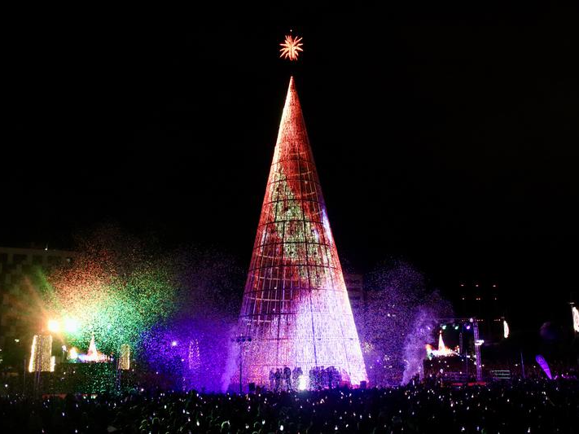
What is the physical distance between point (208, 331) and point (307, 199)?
16574 mm

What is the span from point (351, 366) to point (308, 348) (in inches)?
68.9

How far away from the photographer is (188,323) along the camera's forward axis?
114 feet

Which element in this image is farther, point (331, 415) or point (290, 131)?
point (290, 131)

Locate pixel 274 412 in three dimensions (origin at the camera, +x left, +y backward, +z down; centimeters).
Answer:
(34, -1215, 436)

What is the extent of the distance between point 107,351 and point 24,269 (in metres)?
30.6

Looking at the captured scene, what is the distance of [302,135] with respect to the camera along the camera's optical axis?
2252 cm

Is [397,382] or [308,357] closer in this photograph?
[308,357]

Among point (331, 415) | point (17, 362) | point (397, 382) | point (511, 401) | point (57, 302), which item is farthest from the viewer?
point (57, 302)

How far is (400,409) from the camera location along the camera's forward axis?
41.2 ft

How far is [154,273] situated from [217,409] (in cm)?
2418

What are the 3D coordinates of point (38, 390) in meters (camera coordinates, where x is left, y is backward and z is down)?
(9.67, -21.22, 6.69)

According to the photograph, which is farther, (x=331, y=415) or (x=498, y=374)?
(x=498, y=374)

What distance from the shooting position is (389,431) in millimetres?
9708

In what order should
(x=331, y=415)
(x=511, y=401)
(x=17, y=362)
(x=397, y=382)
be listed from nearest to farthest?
(x=331, y=415), (x=511, y=401), (x=397, y=382), (x=17, y=362)

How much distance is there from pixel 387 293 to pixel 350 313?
49.3 m

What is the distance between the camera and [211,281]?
3627 centimetres

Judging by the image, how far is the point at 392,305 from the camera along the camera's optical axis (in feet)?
214

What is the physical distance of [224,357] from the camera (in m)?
30.2

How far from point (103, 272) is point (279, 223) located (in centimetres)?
2072

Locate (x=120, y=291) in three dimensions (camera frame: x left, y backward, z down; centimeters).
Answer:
(1124, -3638, 492)

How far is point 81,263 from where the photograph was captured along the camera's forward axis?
5314 cm

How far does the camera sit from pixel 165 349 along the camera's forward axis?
1297 inches
